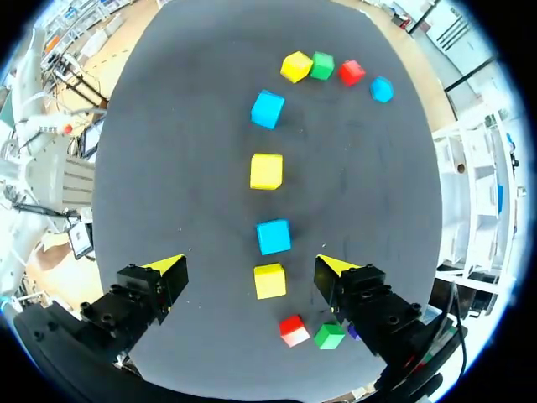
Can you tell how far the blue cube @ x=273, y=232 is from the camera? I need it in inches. ~6.9in
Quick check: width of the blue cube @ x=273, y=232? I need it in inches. ~1.2in
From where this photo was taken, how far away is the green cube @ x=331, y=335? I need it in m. ~0.169m
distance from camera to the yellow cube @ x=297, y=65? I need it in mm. ~191mm
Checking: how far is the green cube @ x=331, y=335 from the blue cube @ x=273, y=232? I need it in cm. ~17.4cm
